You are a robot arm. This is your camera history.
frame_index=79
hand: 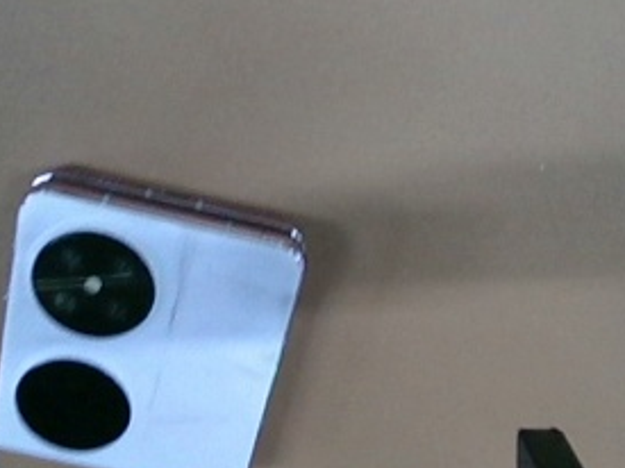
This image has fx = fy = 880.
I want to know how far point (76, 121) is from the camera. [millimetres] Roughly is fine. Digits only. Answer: 226
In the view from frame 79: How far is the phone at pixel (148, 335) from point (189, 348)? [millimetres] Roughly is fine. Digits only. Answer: 11
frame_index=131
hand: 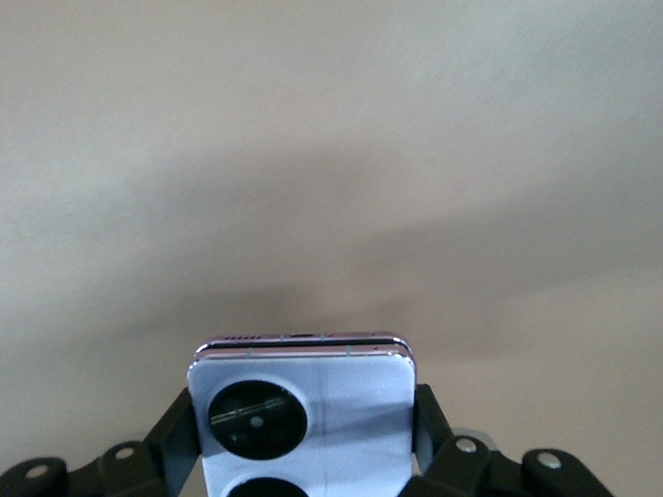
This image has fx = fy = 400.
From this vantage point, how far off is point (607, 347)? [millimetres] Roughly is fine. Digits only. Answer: 253
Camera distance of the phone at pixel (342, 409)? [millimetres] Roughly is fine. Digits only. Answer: 131
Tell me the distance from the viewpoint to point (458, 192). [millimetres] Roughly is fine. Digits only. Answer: 230
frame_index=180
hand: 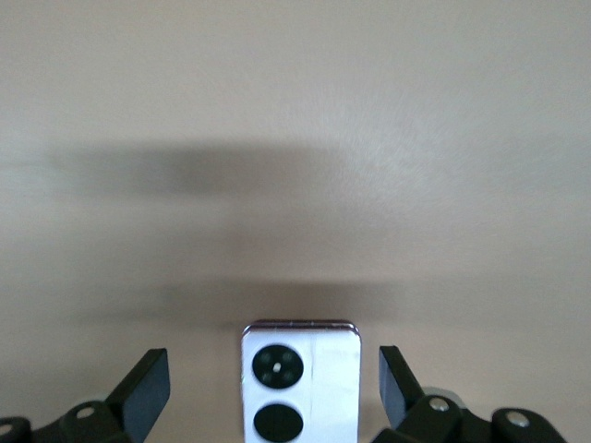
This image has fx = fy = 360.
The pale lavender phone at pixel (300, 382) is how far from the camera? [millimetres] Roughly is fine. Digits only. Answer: 225
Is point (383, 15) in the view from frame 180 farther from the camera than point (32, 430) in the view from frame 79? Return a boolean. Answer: False
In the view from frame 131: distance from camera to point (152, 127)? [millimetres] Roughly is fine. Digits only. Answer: 229
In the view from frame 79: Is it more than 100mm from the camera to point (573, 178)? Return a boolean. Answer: True
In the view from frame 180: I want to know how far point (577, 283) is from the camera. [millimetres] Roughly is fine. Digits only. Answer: 226
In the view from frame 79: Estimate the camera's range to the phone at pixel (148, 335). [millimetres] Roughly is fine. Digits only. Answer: 233
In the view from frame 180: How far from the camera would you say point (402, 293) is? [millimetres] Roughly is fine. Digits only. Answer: 229
